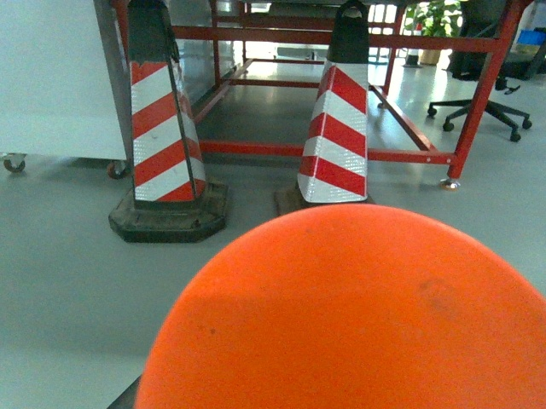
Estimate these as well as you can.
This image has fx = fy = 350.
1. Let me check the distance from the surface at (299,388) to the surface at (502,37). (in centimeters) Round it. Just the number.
144
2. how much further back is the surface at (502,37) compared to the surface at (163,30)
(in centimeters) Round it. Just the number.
25
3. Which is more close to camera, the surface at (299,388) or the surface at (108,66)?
surface at (299,388)
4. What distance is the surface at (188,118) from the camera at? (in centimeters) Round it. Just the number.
105
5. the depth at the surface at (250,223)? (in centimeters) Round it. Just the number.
118
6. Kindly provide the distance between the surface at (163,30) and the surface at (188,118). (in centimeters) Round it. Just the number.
25
